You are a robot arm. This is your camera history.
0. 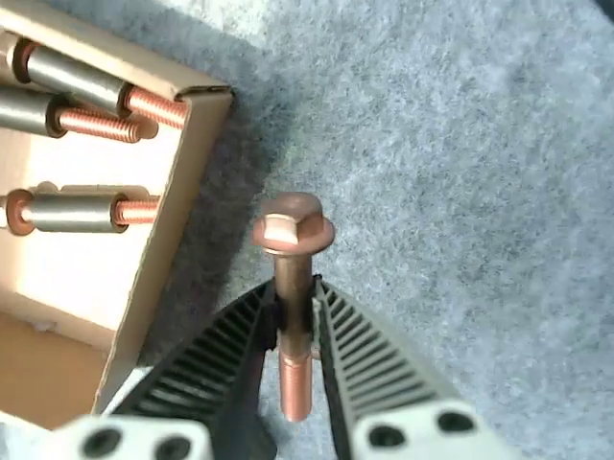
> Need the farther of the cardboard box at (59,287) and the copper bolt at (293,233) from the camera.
The cardboard box sits farther back.
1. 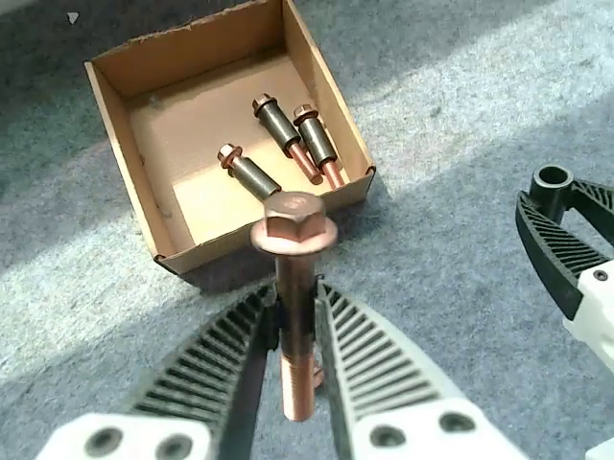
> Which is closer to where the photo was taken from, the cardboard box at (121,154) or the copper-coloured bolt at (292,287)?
It looks like the copper-coloured bolt is nearer.
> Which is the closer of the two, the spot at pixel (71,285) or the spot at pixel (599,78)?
The spot at pixel (71,285) is the nearer one.
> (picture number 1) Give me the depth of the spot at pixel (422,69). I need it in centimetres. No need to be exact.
Close to 36 cm.
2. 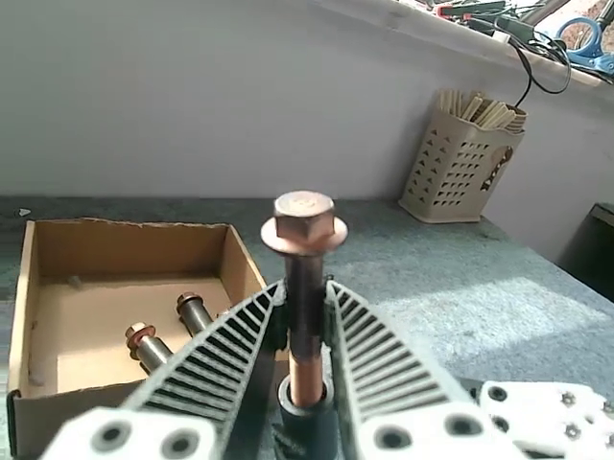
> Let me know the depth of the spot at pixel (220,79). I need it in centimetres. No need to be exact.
44 cm, roughly.
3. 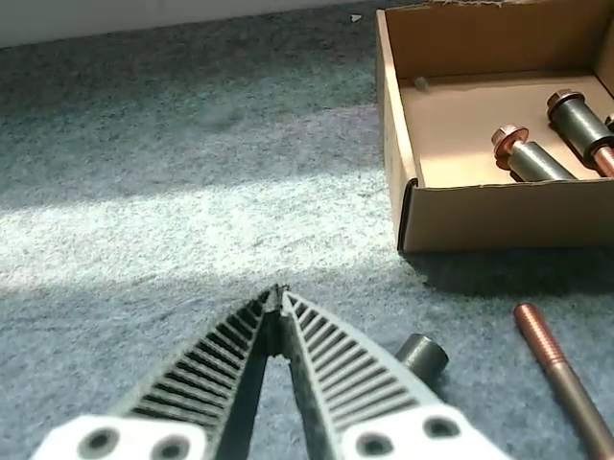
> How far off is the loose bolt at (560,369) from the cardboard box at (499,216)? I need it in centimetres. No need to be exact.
My estimate is 7 cm.
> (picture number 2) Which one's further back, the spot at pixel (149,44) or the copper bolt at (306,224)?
The spot at pixel (149,44) is the farther one.
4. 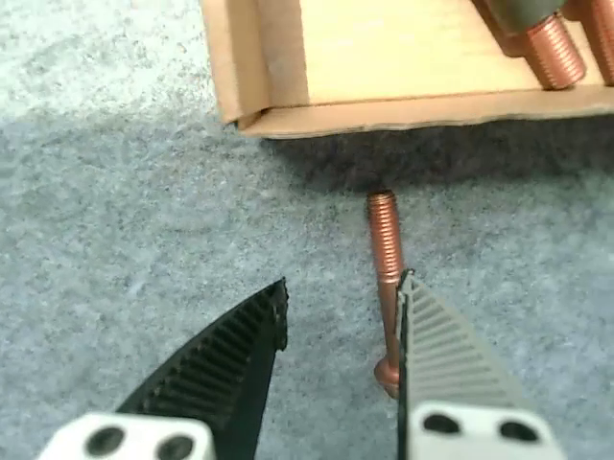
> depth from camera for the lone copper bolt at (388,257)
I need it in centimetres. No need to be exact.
Looks like 16 cm.
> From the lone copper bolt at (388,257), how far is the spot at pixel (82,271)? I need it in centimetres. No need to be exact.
Close to 11 cm.
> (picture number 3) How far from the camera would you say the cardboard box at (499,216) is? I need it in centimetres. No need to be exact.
Roughly 19 cm.
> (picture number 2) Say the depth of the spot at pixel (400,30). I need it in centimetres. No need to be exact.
It's 47 cm away.
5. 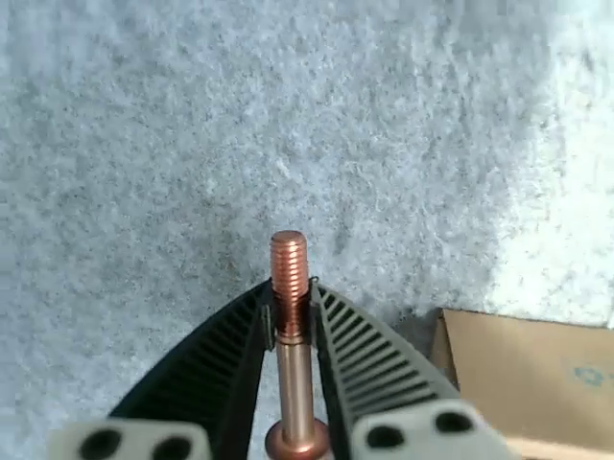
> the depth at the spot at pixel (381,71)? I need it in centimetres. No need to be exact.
Approximately 13 cm.
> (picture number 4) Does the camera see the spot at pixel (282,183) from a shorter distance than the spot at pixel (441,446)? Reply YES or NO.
NO
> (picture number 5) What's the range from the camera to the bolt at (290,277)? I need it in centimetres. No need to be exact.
About 12 cm.
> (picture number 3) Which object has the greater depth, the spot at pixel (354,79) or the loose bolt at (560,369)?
The spot at pixel (354,79), it's more distant.
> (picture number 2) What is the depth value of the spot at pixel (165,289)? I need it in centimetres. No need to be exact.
That's 35 cm.
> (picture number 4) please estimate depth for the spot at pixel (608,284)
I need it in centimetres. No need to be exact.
I'd estimate 17 cm.
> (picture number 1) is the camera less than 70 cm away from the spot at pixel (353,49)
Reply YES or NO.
YES
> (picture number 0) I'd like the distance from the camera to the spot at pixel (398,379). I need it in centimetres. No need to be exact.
It's about 9 cm away.
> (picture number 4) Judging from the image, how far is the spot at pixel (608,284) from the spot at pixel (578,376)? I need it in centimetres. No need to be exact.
Looks like 4 cm.
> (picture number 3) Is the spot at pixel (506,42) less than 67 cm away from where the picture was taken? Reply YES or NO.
YES
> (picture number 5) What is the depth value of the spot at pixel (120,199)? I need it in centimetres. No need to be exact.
Depth: 16 cm.
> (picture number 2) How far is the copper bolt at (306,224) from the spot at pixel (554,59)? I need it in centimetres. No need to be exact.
Close to 65 cm.
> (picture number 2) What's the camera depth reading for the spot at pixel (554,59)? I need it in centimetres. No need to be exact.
Around 60 cm.
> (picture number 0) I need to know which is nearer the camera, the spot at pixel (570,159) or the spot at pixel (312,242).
That's the spot at pixel (312,242).
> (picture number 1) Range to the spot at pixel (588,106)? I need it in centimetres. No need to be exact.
It's 35 cm away.
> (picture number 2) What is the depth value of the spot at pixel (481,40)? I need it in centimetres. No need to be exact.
The camera is 52 cm from the spot at pixel (481,40).
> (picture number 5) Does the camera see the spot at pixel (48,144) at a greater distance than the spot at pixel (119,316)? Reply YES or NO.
NO
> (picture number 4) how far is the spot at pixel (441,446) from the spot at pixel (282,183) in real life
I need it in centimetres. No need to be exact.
Straight line: 10 cm.
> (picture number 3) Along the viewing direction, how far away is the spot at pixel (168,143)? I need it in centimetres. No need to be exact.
Estimated at 29 cm.
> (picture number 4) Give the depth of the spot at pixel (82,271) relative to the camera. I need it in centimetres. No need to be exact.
Looks like 16 cm.
